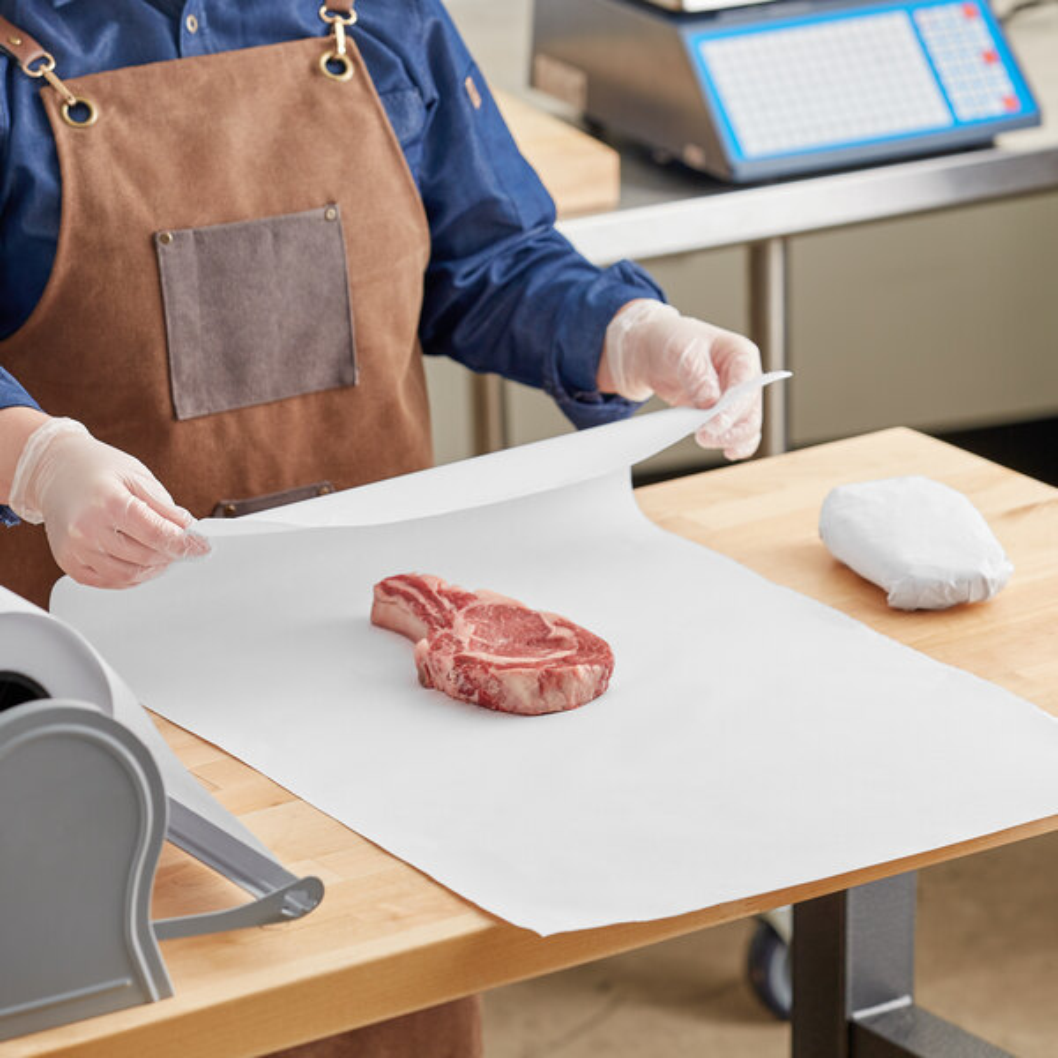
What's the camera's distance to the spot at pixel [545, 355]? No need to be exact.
2.80 metres
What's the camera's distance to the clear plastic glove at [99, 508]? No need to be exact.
2.25 metres
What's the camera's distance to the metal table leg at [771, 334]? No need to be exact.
3.87 metres
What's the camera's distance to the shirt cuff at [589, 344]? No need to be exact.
2.75 metres
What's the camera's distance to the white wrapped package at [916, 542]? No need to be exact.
2.47 metres
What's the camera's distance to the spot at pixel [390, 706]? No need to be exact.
2.32 metres
